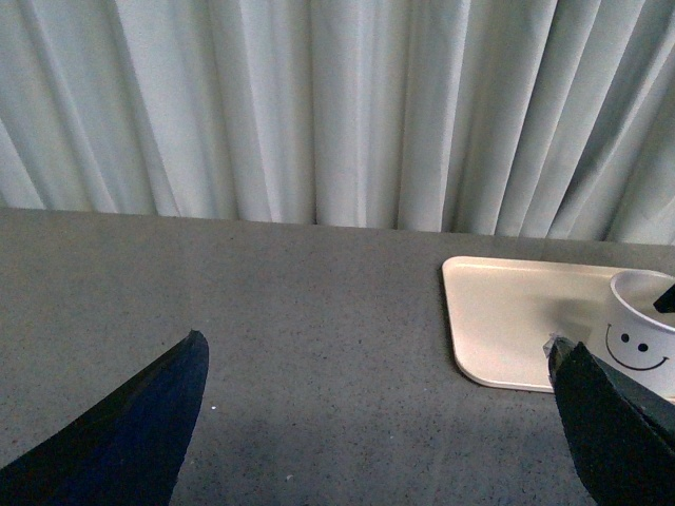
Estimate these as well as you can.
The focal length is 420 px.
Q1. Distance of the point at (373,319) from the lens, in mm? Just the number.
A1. 481

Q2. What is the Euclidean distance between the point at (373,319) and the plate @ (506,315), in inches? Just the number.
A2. 6.1

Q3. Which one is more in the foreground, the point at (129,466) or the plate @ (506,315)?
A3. point at (129,466)

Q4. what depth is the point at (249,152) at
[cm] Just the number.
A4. 62.2

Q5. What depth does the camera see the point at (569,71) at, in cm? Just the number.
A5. 49.8

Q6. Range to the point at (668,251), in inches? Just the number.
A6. 24.7

